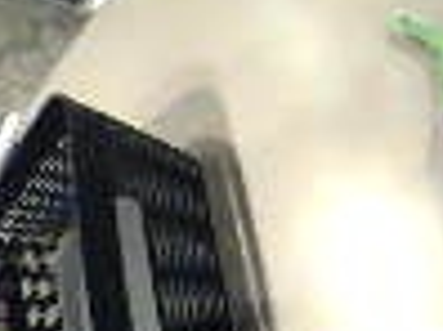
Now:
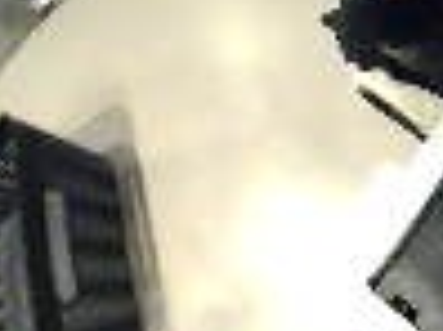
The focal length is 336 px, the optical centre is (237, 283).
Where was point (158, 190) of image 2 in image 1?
[261, 194]
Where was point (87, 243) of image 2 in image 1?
[172, 271]
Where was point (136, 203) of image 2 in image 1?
[235, 210]
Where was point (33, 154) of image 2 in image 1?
[99, 149]
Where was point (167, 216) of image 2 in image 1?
[280, 231]
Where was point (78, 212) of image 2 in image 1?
[160, 229]
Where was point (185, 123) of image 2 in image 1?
[300, 106]
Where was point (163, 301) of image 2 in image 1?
out of view
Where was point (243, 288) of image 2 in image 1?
out of view
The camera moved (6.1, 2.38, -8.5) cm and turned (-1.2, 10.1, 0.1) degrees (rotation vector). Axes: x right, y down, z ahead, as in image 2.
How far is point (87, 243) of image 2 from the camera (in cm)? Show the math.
Same point in image 1: (172, 271)
Lens distortion: too large to triangulate
Depth by eye ≈ 31.8 cm
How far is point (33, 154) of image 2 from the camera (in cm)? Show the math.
Same point in image 1: (99, 149)
Lens distortion: too large to triangulate
Depth by eye ≈ 26.7 cm
